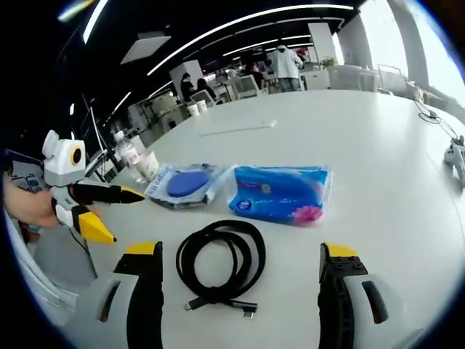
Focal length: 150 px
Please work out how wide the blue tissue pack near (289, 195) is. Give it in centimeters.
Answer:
7.5 cm
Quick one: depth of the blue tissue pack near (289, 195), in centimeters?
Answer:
19.8 cm
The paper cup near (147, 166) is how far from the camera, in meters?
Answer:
0.339 m
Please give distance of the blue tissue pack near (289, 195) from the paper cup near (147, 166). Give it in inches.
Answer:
13.2 in
